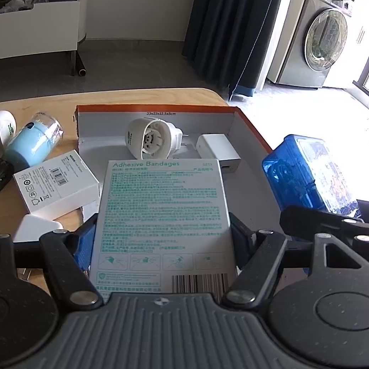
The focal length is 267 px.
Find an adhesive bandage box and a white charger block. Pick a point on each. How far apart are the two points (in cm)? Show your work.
Adhesive bandage box: pixel (164, 214), depth ≈ 12.9 cm
White charger block: pixel (217, 150), depth ≈ 32.7 cm
Offset across the image ≈ 7.6 cm
Depth offset = 32.7 - 12.9 = 19.8 cm
Distance = sqrt(offset across the image^2 + depth offset^2) = sqrt(7.6^2 + 19.8^2) = 21.2 cm
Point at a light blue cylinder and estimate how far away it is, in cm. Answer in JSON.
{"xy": [31, 144], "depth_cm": 26.6}
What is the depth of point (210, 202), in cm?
13.4
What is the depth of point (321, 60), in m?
1.596
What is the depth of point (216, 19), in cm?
126.5
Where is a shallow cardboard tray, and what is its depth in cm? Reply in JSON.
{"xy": [250, 128], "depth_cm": 35.5}
